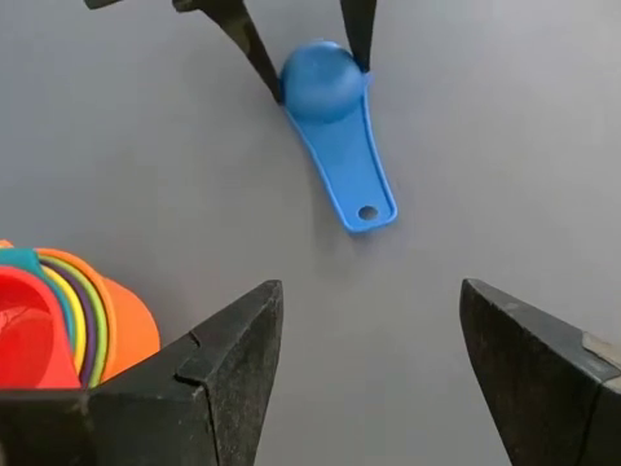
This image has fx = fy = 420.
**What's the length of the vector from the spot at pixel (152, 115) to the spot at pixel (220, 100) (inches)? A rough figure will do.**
Somewhere around 2 in.

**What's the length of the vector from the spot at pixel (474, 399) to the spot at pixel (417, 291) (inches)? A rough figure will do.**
Somewhere around 2 in.

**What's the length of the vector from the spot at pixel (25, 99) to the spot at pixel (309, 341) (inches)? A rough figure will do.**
Somewhere around 10 in.

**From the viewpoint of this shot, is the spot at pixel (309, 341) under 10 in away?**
Yes

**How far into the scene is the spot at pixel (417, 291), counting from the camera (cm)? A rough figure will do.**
It's 21 cm away.

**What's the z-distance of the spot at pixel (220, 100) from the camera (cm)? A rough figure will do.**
27 cm.

